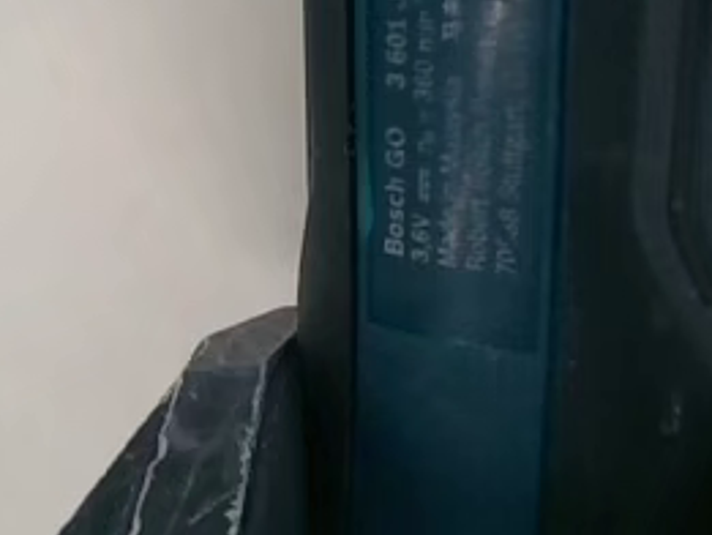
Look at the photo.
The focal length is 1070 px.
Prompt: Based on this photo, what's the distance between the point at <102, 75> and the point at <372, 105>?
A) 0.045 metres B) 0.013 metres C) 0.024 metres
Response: A) 0.045 metres

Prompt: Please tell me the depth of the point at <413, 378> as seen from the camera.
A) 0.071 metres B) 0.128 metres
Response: A) 0.071 metres

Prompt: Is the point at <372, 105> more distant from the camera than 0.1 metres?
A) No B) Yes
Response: A) No

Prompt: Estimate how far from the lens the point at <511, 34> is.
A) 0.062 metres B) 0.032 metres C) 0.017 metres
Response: A) 0.062 metres

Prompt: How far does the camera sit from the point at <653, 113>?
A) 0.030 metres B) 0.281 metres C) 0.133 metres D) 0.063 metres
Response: D) 0.063 metres

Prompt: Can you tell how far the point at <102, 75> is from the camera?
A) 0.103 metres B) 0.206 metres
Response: A) 0.103 metres

